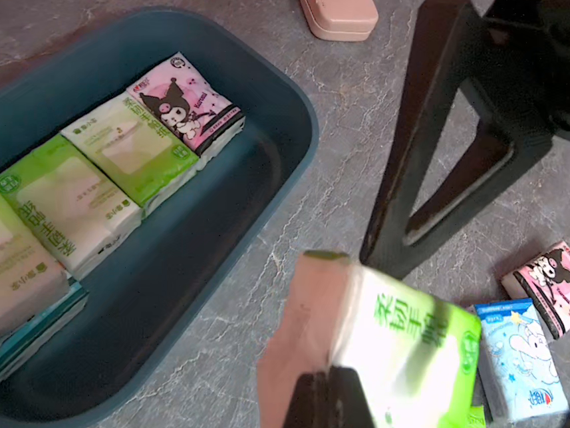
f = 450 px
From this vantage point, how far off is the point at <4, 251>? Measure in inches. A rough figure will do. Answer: 9 inches or so.
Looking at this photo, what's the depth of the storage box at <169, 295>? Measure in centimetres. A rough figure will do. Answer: Looks like 31 centimetres.
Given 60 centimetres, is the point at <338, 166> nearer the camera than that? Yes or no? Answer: yes
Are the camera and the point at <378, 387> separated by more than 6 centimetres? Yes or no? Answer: yes
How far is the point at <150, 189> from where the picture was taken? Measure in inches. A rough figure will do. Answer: Depth: 12 inches.
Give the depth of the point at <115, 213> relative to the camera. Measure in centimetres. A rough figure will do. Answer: 29 centimetres, roughly.
